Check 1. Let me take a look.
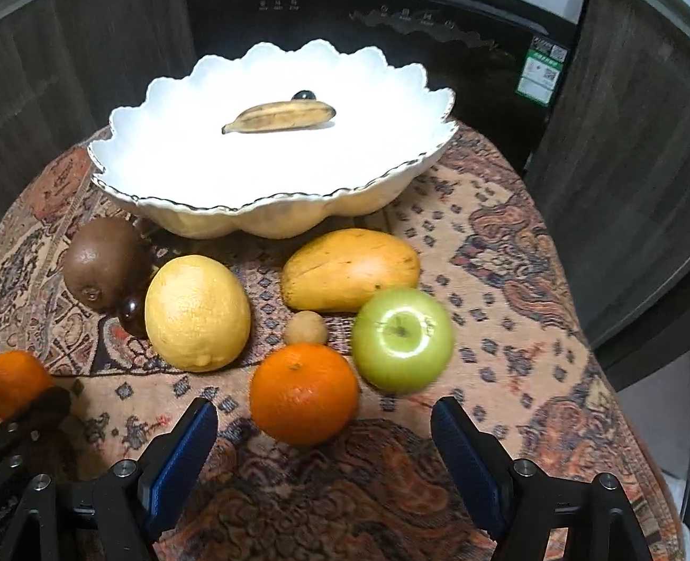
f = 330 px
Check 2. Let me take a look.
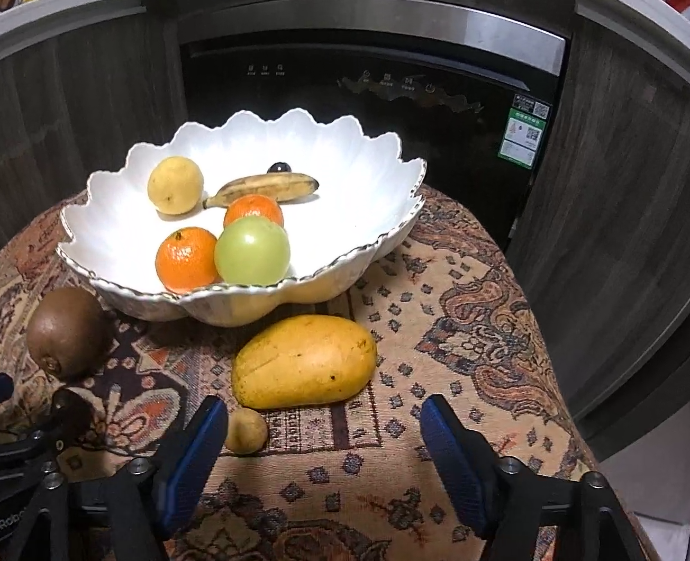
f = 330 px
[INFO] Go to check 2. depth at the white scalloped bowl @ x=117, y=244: 22.0 cm
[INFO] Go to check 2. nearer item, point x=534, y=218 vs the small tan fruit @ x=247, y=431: the small tan fruit @ x=247, y=431
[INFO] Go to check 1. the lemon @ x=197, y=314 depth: 13.2 cm
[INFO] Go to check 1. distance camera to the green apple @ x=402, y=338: 13.5 cm
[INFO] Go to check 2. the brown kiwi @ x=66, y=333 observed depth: 13.9 cm
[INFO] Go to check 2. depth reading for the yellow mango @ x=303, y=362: 14.8 cm
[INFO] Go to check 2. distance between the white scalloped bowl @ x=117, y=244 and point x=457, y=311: 26.9 cm
